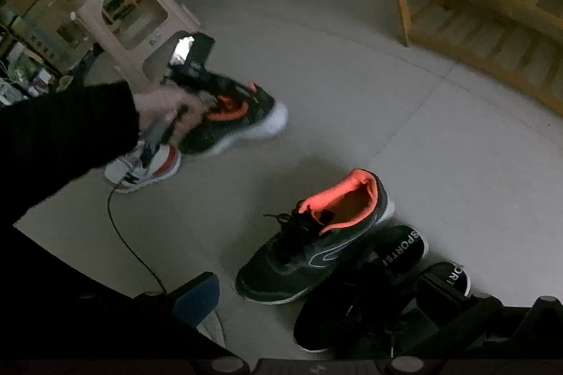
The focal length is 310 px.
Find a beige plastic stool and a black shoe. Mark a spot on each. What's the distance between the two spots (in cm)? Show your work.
Beige plastic stool: pixel (133, 35), depth ~ 104.1 cm
Black shoe: pixel (321, 232), depth ~ 43.1 cm
Offset in the image plane ~ 113.6 cm
Depth offset = 104.1 - 43.1 = 61.0 cm
Straight-line distance = sqrt(offset in the image plane**2 + depth offset**2) = sqrt(113.6**2 + 61.0**2) = 128.9 cm
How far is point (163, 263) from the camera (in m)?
0.617
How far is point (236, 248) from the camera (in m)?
0.576
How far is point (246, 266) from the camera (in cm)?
49.0
